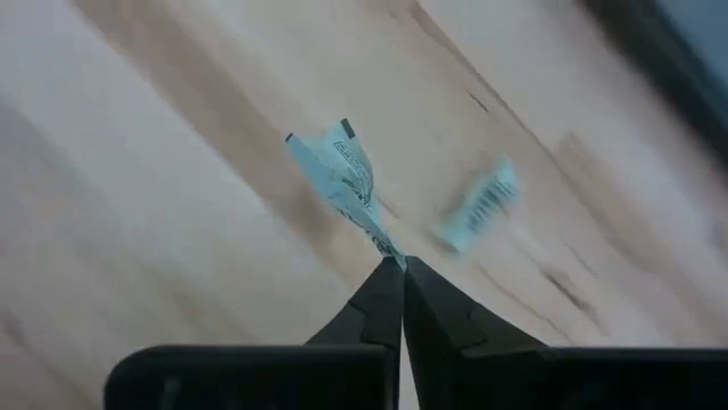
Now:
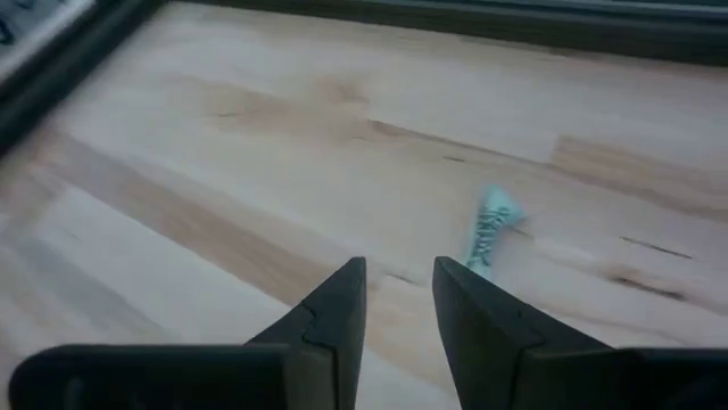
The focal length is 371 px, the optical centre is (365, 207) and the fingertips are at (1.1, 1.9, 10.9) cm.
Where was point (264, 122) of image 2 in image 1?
out of view
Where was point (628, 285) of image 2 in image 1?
[554, 285]
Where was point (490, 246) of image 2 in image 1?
[486, 218]
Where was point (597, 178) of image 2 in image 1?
[576, 184]
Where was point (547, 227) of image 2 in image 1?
[526, 215]
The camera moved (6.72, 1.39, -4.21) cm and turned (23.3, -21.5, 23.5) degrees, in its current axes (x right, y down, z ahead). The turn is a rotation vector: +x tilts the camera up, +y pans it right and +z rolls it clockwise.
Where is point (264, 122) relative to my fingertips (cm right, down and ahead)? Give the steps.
In image 1: out of view, so can't triangulate
Estimated depth: about 27.7 cm
Right of the camera = (x - centre x) * depth / focal length = (264 - 365) * 27.7 / 371 = -7.5 cm
Down from the camera = (y - centre y) * depth / focal length = (122 - 207) * 27.7 / 371 = -6.3 cm
Offset = (right, down, depth) - fingertips = (-7.5, -6.3, 27.7) - (1.1, 1.9, 10.9) = (-8.6, -8.2, 16.8) cm
Would the fingertips close on that exact spot? no
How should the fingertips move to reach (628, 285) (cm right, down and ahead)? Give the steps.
In image 1: (554, 285)
Lens distortion: small
Corrected for the turn = (554, 285) rotated by (-23.3, 21.5, -23.5) degrees = (916, 355)
Parallax in x = 916 - 628 = 288 px
Pixels from centre = 916 - 365 = 551 px
Depth = (focal length * move right - pixels from centre * move ahead) / parallax = (371 * 6.72 - 551 * (-4.21)) / 288 = (2493.12 - (-2319.71)) / 288 = 4812.83 / 288 = 16.7 cm
Right of the camera: about 12.0 cm
Down from the camera: about 3.5 cm
Offset = (right, down, depth) - fingertips = (12.0, 3.5, 16.7) - (1.1, 1.9, 10.9) = (10.9, 1.6, 5.8) cm
Would the fingertips close on that exact spot? no
